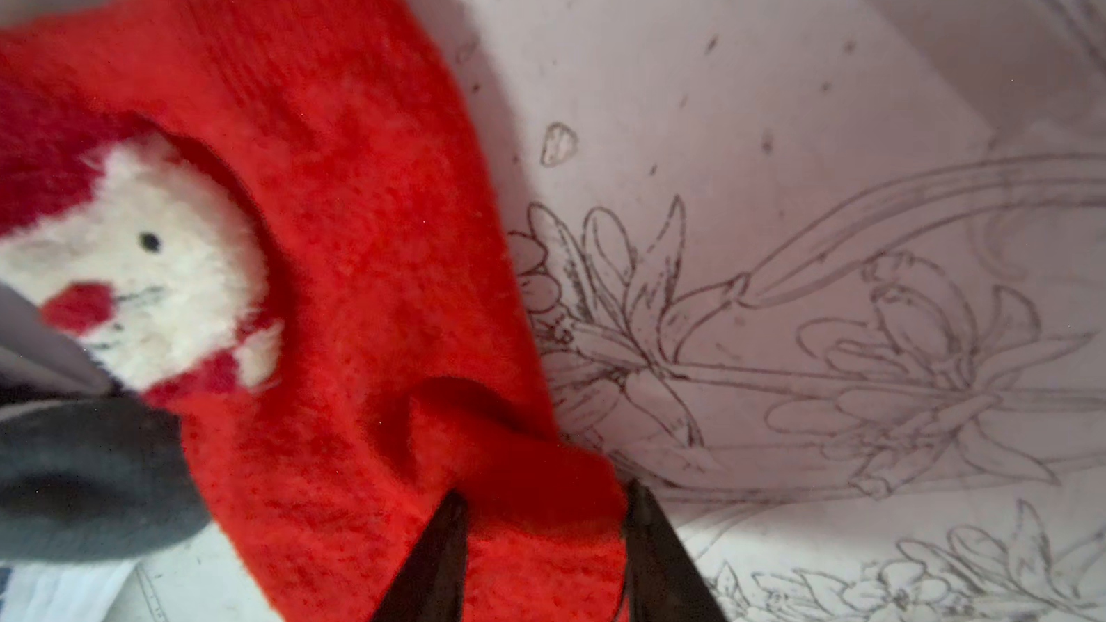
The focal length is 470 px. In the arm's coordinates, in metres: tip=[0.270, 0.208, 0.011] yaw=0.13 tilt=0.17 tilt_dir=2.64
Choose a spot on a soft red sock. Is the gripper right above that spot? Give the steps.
Soft red sock: pixel (266, 54)
Where the gripper would land: (547, 518)
Offset right in the image ≈ -0.038 m
Offset up in the image ≈ 0.082 m
Image right, in the arm's axes = (cos(yaw), sin(yaw)) = (cos(0.13), sin(0.13)) = (0.992, 0.130)
Image up, in the arm's axes = (-sin(yaw), cos(yaw)) = (-0.130, 0.992)
Move = offset right × image right + offset up × image up = -0.038 × (0.992, 0.130) + 0.082 × (-0.130, 0.992) = (-0.048, 0.076) m
New position = tip + move = (0.270, 0.208) + (-0.048, 0.076) = (0.222, 0.284) m
Distance to move = √((-0.048)² + 0.076²) = 0.090 m
Lined up (within 0.02 m)? 0.090 ≥ 0.02, so no
